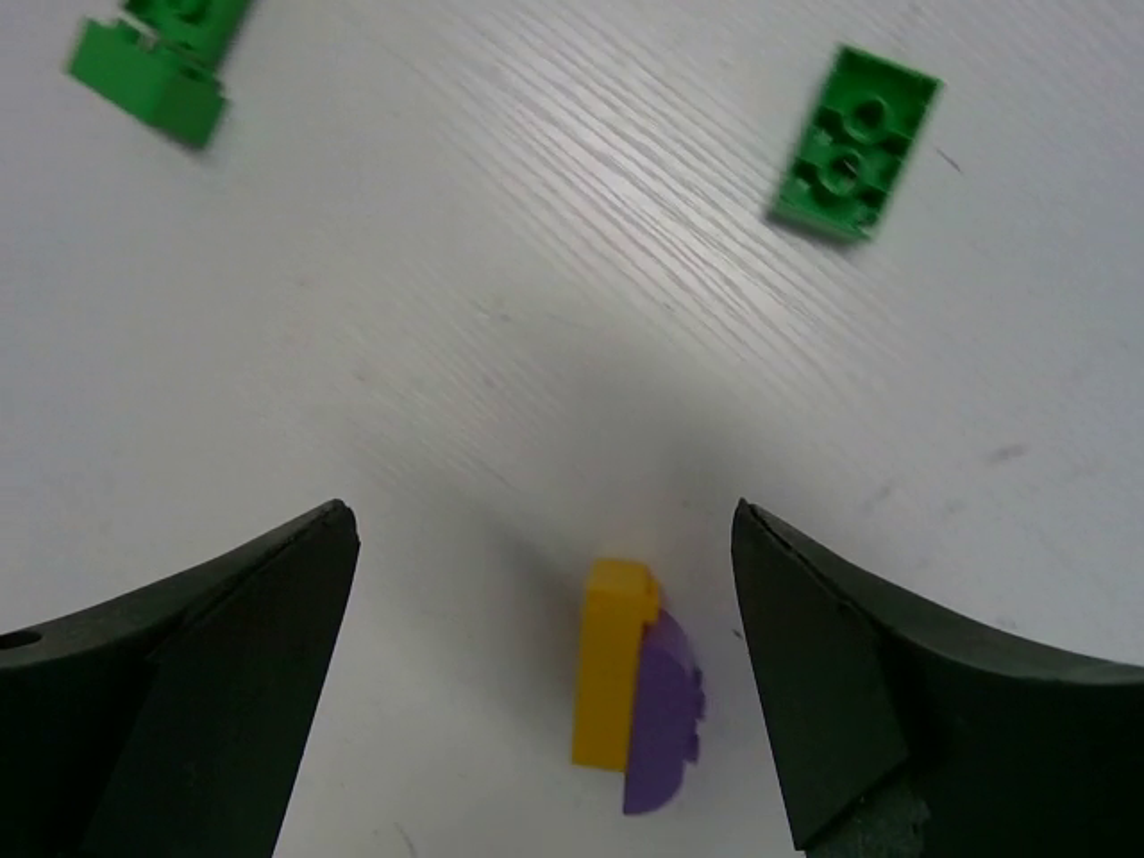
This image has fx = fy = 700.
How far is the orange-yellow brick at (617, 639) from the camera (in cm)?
23.3
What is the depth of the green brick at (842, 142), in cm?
20.5
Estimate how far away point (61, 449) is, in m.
0.278
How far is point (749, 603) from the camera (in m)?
0.135
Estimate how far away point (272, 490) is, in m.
0.269
